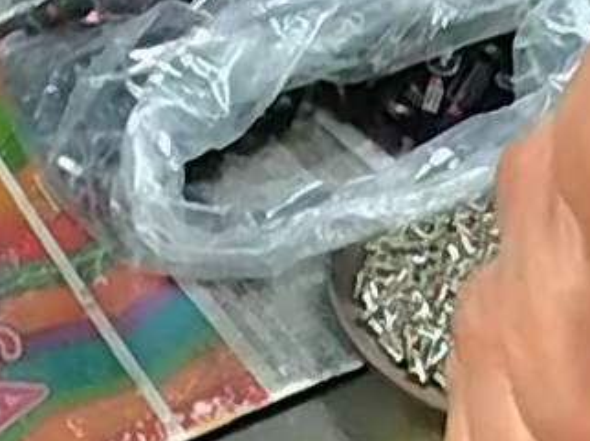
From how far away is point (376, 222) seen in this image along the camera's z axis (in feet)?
1.142

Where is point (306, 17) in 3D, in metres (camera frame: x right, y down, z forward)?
(0.004, -0.074, 0.389)

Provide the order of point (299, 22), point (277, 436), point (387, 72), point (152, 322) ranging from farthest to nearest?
point (387, 72) → point (299, 22) → point (152, 322) → point (277, 436)

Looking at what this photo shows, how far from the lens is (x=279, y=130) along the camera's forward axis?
422 millimetres

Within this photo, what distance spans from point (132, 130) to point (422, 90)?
145mm

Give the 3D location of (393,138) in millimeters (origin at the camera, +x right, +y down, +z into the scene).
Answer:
(38, -32, 418)

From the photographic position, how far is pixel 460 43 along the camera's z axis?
43.4cm

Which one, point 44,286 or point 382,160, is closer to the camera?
point 44,286

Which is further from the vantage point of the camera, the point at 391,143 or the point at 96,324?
the point at 391,143

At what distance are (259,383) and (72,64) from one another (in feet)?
0.511

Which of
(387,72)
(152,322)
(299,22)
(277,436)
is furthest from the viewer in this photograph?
(387,72)

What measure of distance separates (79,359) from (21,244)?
0.188 ft

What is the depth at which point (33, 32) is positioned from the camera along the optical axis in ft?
1.476

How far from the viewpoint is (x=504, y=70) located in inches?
16.71

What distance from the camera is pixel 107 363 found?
330 mm

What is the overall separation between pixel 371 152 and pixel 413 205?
68 millimetres

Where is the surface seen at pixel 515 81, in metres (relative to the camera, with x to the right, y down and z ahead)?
(0.085, -0.054, 0.419)

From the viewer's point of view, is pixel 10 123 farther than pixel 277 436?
Yes

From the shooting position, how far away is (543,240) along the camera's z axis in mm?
127

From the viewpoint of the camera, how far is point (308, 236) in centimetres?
34.2

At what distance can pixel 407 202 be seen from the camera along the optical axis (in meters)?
0.350

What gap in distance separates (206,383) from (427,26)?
0.175m

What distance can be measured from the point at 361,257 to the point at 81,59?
0.137m
